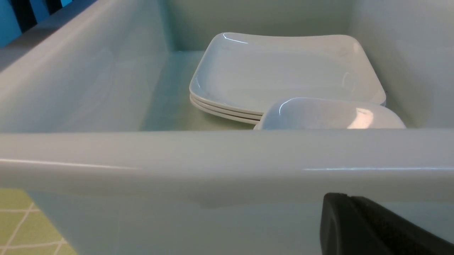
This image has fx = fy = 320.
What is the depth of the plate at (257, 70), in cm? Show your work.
Physical size ≈ 23.6 cm
Edge pixels: (195, 72), (376, 76)
Size in the image = √((376 − 195)² + (76 − 72)²) = 181 px
Depth = focal length × physical size ÷ size in the image = 320 × 23.6 ÷ 181 = 41.7 cm
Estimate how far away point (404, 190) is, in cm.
12.0
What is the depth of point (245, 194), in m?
0.12
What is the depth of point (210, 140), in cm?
13.6
